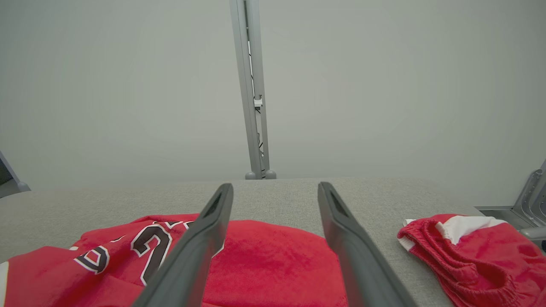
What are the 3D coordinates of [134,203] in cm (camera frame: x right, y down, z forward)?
(-25.9, 6.2, 39.2)

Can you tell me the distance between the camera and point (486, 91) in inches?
23.18

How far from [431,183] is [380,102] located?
1.048 ft

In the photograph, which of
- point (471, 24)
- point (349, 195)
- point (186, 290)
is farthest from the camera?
point (471, 24)

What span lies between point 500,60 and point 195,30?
0.85 m

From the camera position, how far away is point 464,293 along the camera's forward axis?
18.7 cm

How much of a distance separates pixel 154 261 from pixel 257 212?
16.1 centimetres

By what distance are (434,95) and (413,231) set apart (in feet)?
1.86

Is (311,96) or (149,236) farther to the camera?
(311,96)

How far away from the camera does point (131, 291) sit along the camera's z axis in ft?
0.64

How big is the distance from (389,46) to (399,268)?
1.929ft

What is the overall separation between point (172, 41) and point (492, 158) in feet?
3.53

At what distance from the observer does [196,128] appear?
0.70 m

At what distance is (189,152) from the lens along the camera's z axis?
73.7cm

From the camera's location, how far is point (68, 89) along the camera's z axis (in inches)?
25.46

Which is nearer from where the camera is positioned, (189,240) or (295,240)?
(189,240)

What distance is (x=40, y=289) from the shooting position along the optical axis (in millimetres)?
190

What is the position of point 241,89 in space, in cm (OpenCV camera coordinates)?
(-9.4, -24.6, 63.7)

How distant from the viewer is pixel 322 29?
0.56m

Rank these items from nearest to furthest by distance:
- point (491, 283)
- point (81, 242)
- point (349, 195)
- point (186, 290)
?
point (186, 290) → point (491, 283) → point (81, 242) → point (349, 195)

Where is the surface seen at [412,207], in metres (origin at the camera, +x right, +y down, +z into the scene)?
(0.231, 0.061, 0.344)

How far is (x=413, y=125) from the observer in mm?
661
